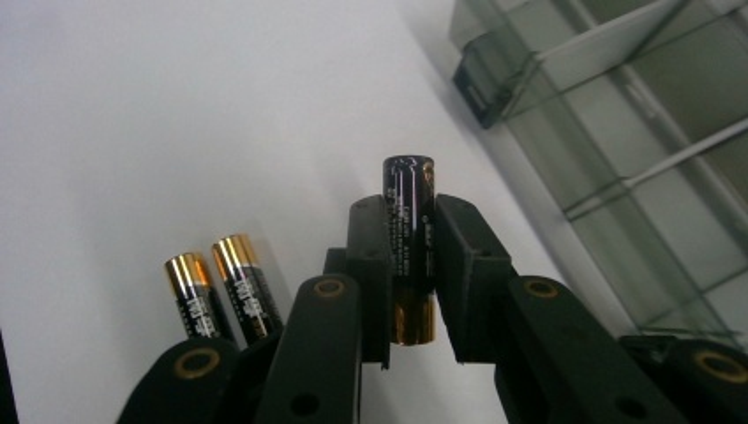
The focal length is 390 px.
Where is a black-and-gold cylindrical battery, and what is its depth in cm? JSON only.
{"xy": [256, 310], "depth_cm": 13.6}
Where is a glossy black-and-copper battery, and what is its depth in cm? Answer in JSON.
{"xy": [408, 170], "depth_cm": 9.6}
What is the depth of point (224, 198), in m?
0.16
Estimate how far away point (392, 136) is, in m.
0.16
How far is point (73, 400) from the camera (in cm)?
14.1
